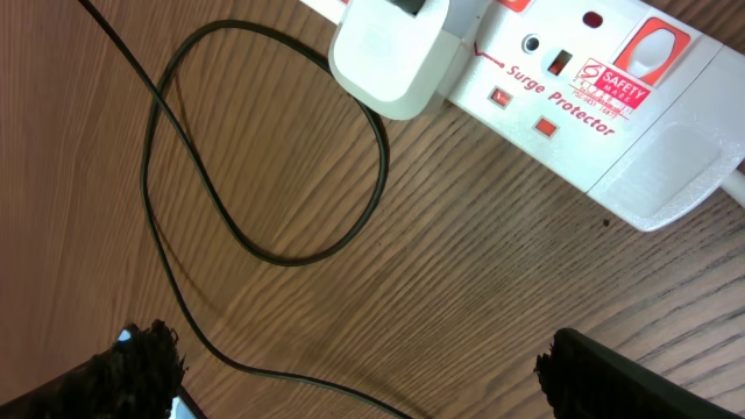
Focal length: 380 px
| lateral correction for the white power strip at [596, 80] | right |
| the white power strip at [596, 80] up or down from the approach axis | up |
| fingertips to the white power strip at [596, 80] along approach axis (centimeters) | 7.5 |
